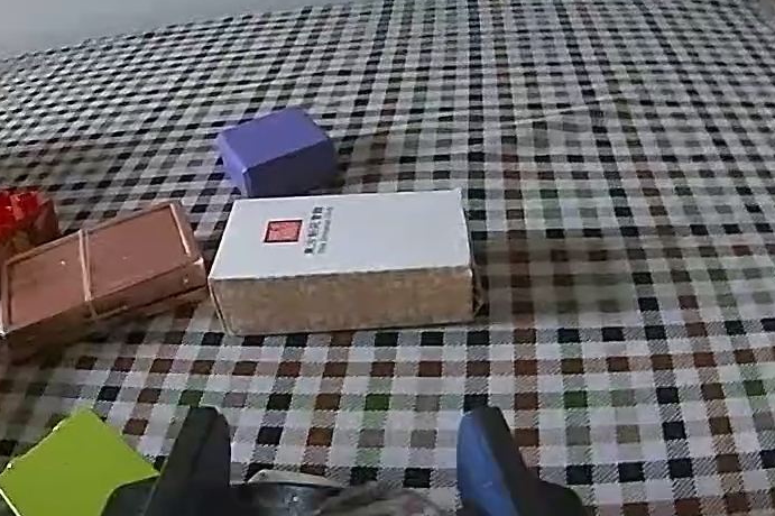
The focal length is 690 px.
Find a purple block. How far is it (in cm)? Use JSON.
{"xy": [271, 156], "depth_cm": 25.7}
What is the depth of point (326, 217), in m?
0.209
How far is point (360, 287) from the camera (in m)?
0.193
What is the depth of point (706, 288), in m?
0.197
